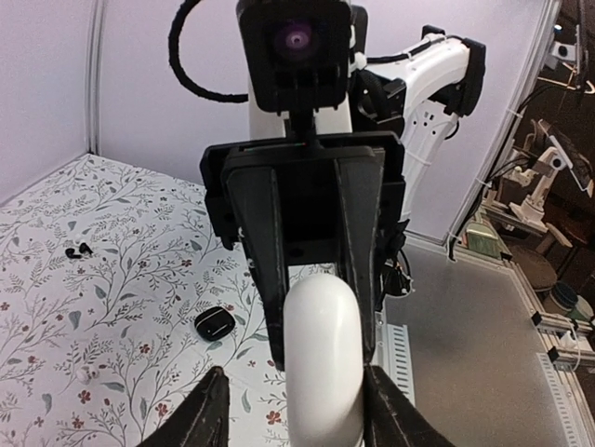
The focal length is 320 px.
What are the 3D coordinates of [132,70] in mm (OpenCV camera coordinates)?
(-408, -374, 668)

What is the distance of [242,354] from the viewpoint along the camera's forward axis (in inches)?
15.46

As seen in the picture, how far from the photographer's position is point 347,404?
7.9 centimetres

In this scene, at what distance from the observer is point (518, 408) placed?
37.7cm

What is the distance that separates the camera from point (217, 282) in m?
0.491

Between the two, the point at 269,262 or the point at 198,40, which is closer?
the point at 269,262

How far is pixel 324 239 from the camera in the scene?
0.163 m

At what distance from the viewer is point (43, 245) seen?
43.6cm

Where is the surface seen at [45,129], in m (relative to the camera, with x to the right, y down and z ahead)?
(-0.600, -0.214, 0.578)

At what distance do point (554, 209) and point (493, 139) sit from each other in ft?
12.906

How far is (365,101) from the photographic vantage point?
234mm

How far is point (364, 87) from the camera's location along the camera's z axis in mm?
226

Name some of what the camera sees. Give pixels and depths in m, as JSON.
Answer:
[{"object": "earbuds", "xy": [83, 250], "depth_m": 0.454}, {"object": "table", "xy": [56, 354], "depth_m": 0.300}]

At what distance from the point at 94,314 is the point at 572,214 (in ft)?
15.881

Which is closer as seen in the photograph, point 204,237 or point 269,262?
point 269,262

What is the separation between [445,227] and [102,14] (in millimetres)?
1043

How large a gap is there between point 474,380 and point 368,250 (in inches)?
19.14

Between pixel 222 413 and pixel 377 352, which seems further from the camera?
pixel 377 352
